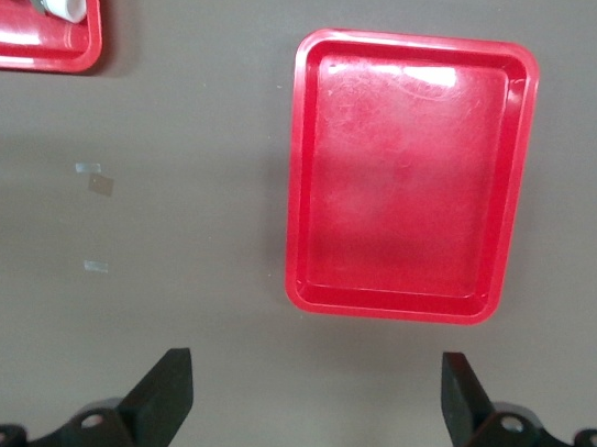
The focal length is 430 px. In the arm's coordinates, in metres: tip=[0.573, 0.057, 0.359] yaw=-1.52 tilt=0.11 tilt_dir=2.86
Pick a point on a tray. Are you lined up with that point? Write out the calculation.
Tray: pixel (410, 124)
Going straight down, the gripper lands at: (347, 190)
Error right in the picture: about 0.074 m
Error up in the picture: about 0.078 m
Picture right, in the arm's axes = (cos(yaw), sin(yaw)) = (cos(-1.52), sin(-1.52)) = (0.051, -0.999)
Picture up, in the arm's axes = (-sin(yaw), cos(yaw)) = (0.999, 0.051)
Move = error right * picture right + error up * picture up = 0.074 * (0.051, -0.999) + 0.078 * (0.999, 0.051) = (0.082, -0.070) m
New position = tip + move = (0.573, 0.057) + (0.082, -0.070) = (0.655, -0.013) m
Distance to move = sqrt(0.082^2 + (-0.070)^2) = 0.108 m
Lined up (within 0.02 m)? 0.108 >= 0.02, so no
